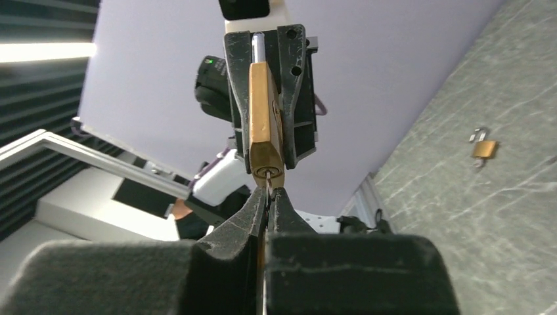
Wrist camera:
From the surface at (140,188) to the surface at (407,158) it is 87.9 cm.
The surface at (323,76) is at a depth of 74.4 cm.
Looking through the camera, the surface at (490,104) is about 54.7 cm away.
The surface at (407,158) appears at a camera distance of 72.8 cm.
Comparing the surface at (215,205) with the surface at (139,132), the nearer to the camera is the surface at (215,205).
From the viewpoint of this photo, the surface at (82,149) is 82.9 cm away.
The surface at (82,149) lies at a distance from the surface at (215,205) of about 56.1 cm.
